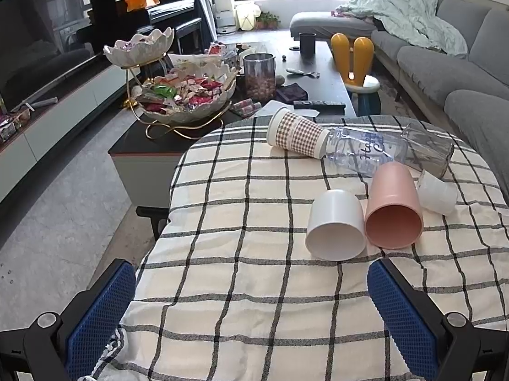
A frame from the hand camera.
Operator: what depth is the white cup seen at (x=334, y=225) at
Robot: Approx. 27.8 cm
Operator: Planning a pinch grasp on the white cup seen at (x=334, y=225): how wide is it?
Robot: Approx. 6.1 cm
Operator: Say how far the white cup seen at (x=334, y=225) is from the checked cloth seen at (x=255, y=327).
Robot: Approx. 13.2 cm
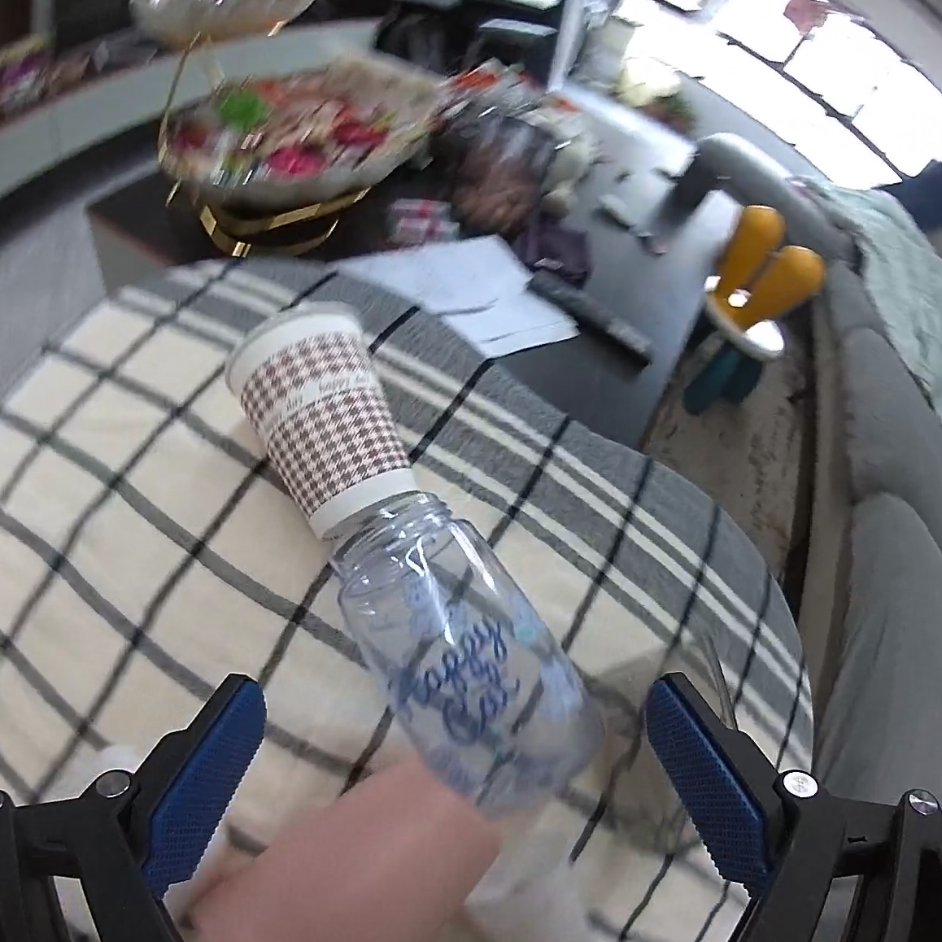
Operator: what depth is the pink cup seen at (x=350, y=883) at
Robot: Approx. 13.3 cm
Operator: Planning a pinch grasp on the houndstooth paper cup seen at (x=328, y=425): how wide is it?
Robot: Approx. 5.9 cm
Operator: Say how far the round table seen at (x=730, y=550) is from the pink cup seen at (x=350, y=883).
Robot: Approx. 30.0 cm
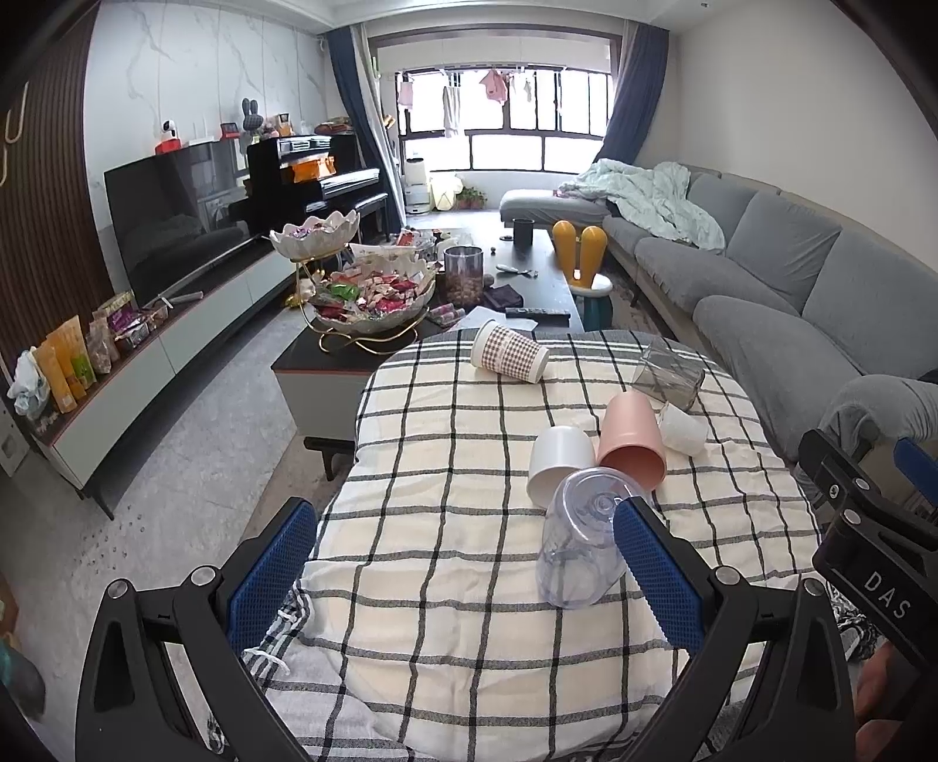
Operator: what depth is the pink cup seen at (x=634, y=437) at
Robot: Approx. 31.3 cm
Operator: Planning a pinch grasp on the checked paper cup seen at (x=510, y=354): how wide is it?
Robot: Approx. 6.2 cm
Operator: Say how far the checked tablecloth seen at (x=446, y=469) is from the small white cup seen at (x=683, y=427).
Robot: Approx. 27.6 cm
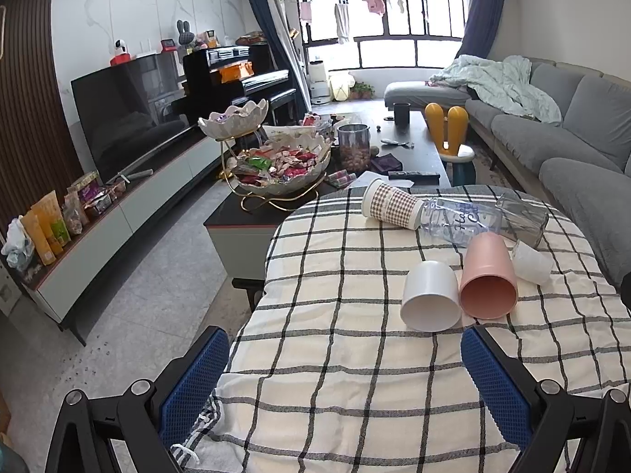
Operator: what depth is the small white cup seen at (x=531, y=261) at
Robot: Approx. 32.4 cm
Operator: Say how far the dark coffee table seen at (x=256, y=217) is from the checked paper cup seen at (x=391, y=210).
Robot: Approx. 41.5 cm
